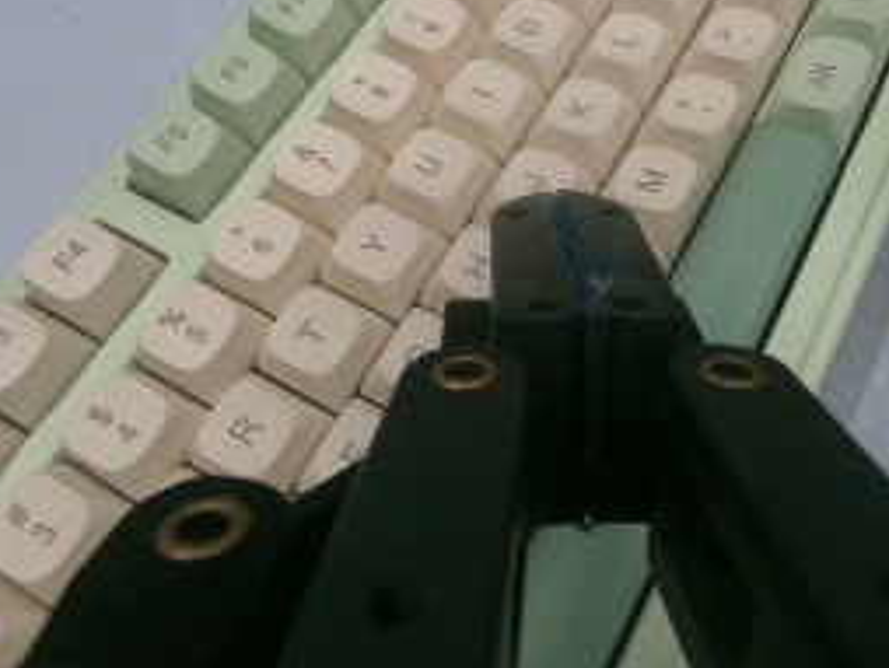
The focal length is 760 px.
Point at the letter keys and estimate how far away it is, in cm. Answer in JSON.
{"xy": [442, 176], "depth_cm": 13.9}
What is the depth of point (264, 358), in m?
0.127
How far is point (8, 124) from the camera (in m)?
0.207
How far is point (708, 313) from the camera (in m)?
0.123
